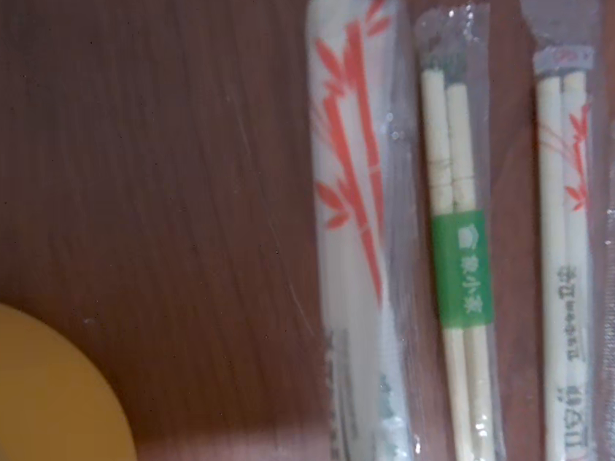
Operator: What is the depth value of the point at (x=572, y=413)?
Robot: ~12.3 centimeters
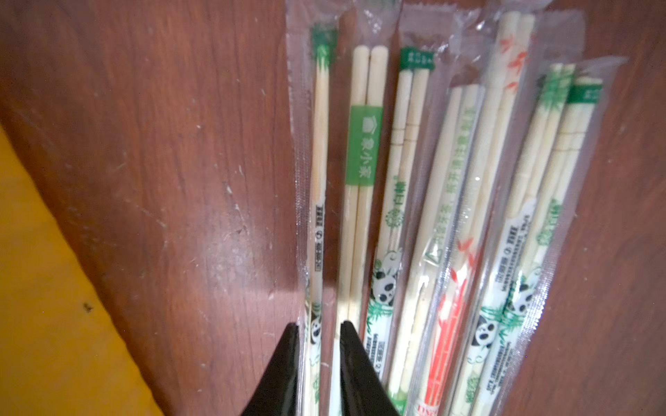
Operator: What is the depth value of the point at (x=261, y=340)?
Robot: ~11.7 centimeters
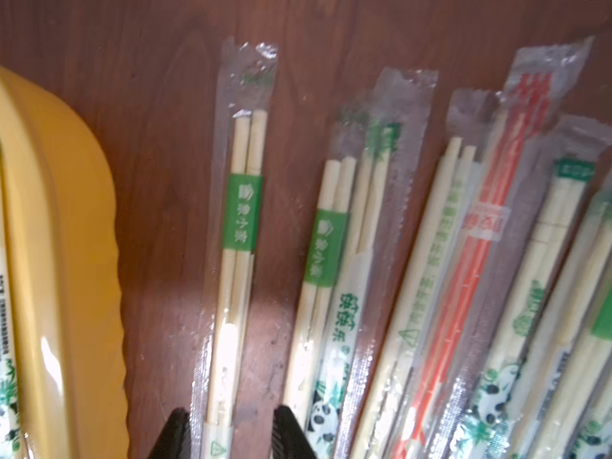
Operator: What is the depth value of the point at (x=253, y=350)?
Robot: ~13.6 centimeters
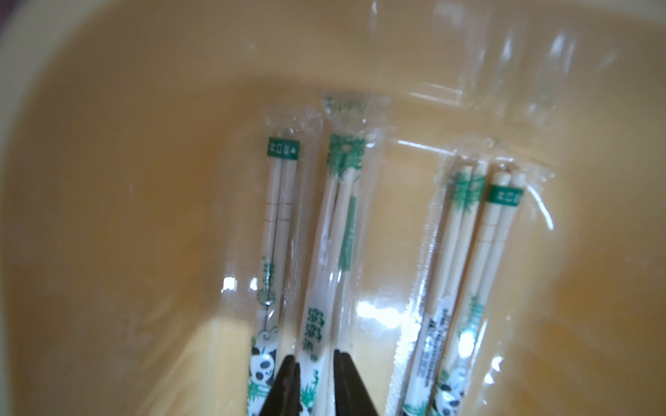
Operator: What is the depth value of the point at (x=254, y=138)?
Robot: ~9.1 centimeters
